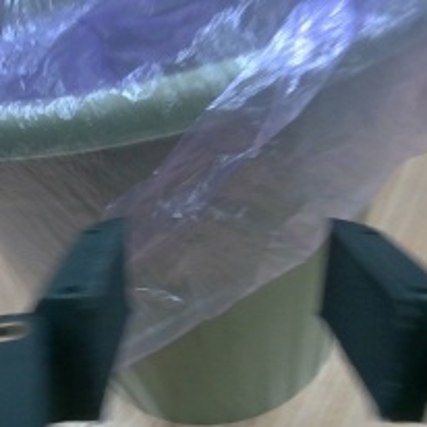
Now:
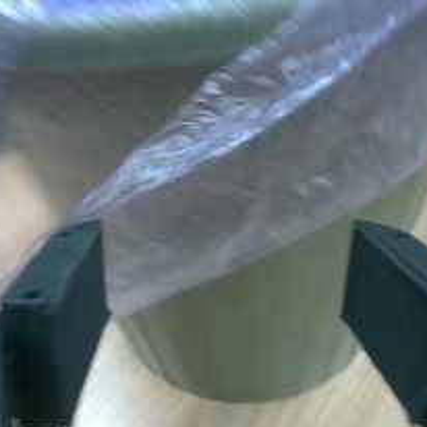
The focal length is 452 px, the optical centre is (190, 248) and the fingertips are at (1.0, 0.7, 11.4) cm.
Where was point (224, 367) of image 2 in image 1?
[191, 394]
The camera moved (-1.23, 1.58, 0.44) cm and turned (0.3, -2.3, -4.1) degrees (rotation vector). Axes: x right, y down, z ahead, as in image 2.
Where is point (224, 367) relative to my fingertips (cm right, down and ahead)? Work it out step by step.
Match in image 1: (191, 394)
Lens distortion: small
With the camera's turn undone = (191, 394) rotated by (-0.3, 2.3, 4.1) degrees = (199, 397)
Parallax in y = 397 - 367 = 30 px
Pixels from centre = 397 - 248 = 149 px
Depth = (focal length * move down - pixels from centre * move ahead) / parallax = (452 * 1.58 - 149 * 0.44) / 30 = (714.16 - 65.56) / 30 = 648.6 / 30 = 21.6 cm
Right of the camera = (x - centre x) * depth / focal length = (224 - 190) * 21.6 / 452 = 1.6 cm
Down from the camera = (y - centre y) * depth / focal length = (367 - 248) * 21.6 / 452 = 5.7 cm
Offset = (right, down, depth) - fingertips = (1.6, 5.7, 21.6) - (1.0, 0.7, 11.4) = (0.6, 5.0, 10.2) cm
Is that point where the fingertips would close? no
